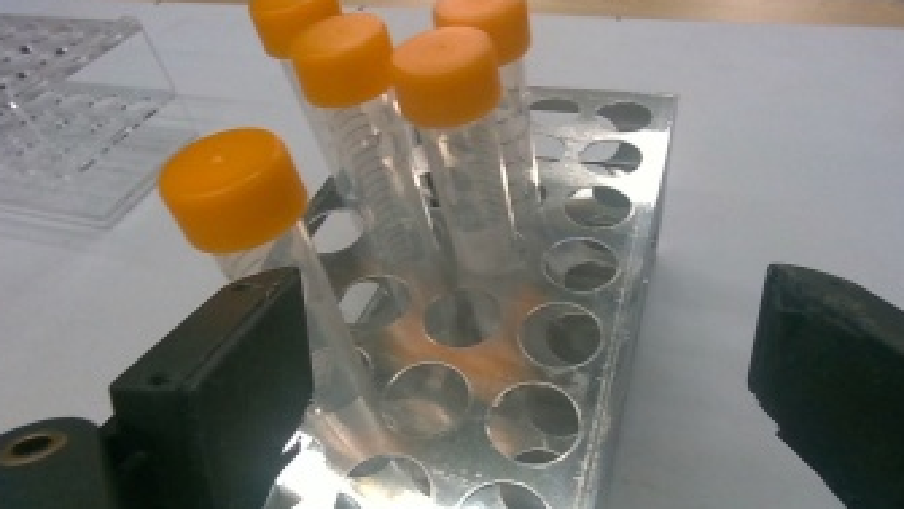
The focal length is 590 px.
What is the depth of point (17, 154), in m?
0.284
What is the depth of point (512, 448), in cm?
11.8
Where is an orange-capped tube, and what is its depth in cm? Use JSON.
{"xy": [281, 14], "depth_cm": 13.2}
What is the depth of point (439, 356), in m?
0.134
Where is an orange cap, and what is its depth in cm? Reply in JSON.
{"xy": [230, 187], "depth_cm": 8.5}
